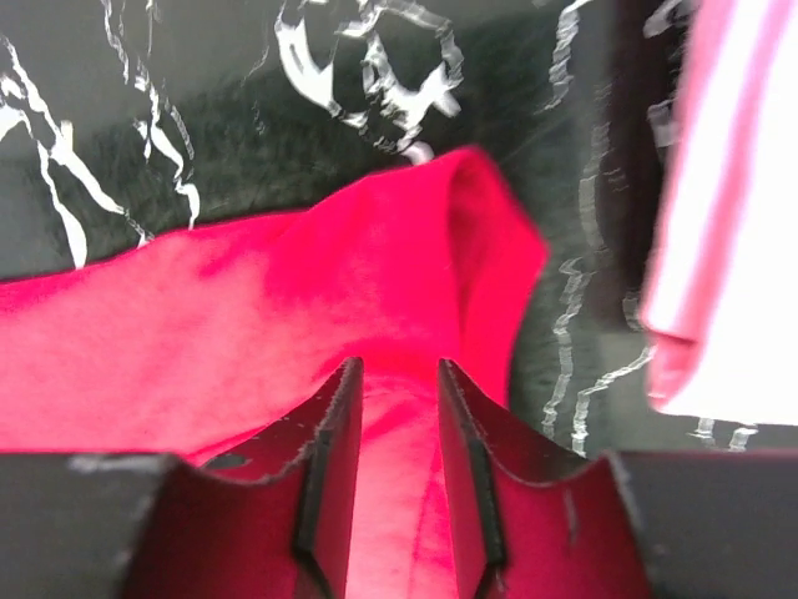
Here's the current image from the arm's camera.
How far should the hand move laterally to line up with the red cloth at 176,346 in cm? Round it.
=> 8 centimeters left
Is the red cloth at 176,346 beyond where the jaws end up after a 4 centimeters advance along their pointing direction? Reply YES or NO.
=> NO
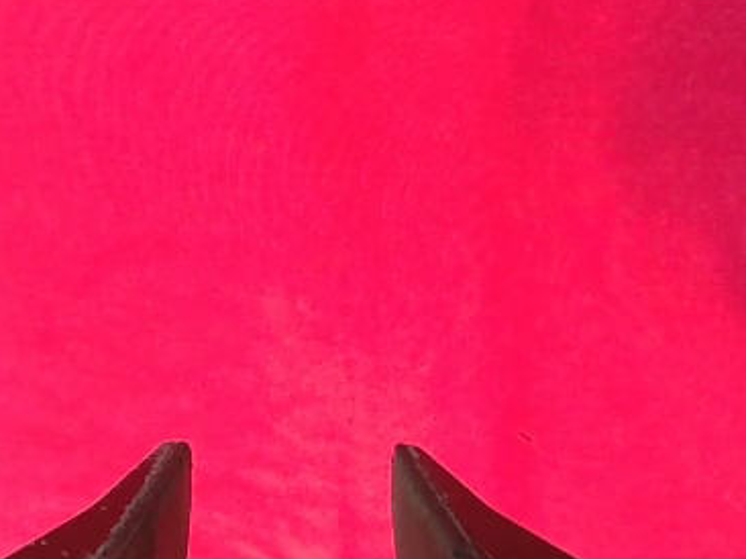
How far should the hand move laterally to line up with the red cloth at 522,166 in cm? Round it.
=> 6 centimeters right
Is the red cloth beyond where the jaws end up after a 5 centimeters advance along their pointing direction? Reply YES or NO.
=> YES
